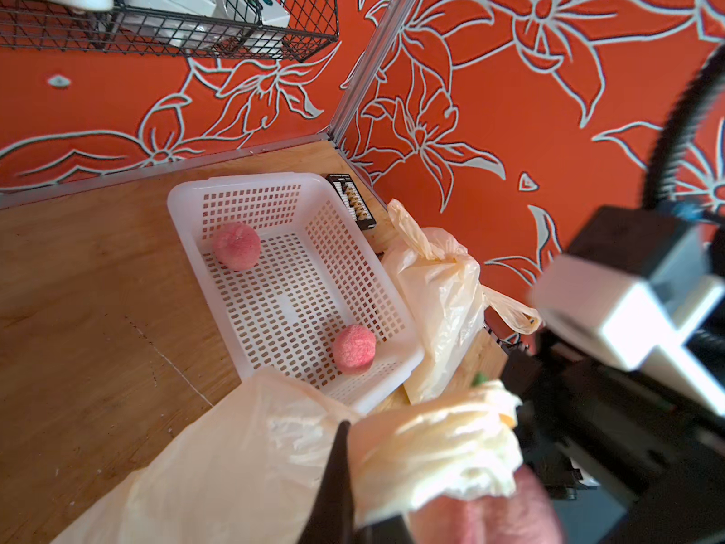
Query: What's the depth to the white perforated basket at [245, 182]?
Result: Approximately 444 millimetres.
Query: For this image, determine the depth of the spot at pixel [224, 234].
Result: Approximately 441 millimetres.
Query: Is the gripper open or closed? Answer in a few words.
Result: Closed on a plastic bag
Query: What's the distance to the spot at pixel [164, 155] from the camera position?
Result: Approximately 520 millimetres.
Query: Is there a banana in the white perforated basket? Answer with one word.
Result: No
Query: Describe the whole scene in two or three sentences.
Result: A white perforated plastic basket holding two round, fuzzy pinkish-red objects sits on a wooden surface, with pale plastic bags nearby. The walls behind are orange-red with white outlined flowers, and a black wire basket hangs at the top. Part of the robot's gripper fills the lower right, with pale plastic bunched up at its fingers.
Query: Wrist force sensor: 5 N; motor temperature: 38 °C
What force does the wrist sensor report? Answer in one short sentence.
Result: The wrist sensor reports a force of 5 N.
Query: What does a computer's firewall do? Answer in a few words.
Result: Blocks unwanted network traffic
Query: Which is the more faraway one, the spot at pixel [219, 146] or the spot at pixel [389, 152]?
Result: The spot at pixel [389, 152].
